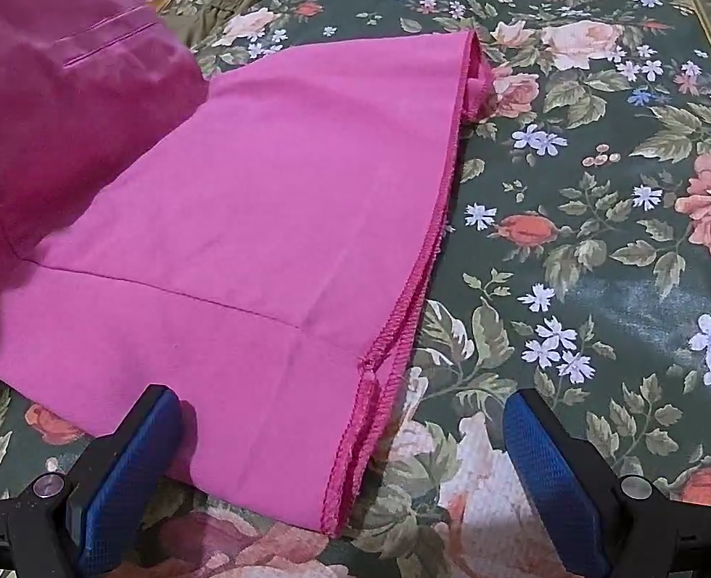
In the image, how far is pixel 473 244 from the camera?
0.577ft

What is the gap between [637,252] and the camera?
14.3 centimetres

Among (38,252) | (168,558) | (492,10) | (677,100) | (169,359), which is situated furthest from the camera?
(492,10)

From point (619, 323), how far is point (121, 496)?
0.499 ft

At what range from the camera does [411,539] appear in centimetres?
9.7

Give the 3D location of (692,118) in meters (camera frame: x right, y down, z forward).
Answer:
(0.165, -0.081, 0.161)

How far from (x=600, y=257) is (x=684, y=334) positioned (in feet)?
0.146

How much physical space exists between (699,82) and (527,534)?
0.236 meters

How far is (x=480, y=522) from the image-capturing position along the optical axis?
0.326ft

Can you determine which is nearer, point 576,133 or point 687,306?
point 687,306

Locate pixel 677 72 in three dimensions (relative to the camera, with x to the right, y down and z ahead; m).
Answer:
(0.181, -0.119, 0.180)

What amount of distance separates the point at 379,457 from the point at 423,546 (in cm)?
2.7

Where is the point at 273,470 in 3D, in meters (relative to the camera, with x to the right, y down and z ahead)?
(-0.019, 0.043, 0.100)

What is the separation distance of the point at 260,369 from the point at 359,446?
3.3cm

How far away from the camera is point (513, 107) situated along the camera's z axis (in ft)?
0.755

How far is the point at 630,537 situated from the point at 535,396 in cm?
4.7

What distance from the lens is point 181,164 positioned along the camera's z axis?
0.580 feet

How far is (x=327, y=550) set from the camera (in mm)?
93

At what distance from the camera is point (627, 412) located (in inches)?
4.42

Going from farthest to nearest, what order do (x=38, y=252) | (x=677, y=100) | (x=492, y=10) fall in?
(x=492, y=10)
(x=677, y=100)
(x=38, y=252)

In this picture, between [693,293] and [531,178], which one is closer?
[693,293]

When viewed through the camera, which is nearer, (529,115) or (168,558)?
(168,558)

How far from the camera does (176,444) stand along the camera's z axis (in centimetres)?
10.1
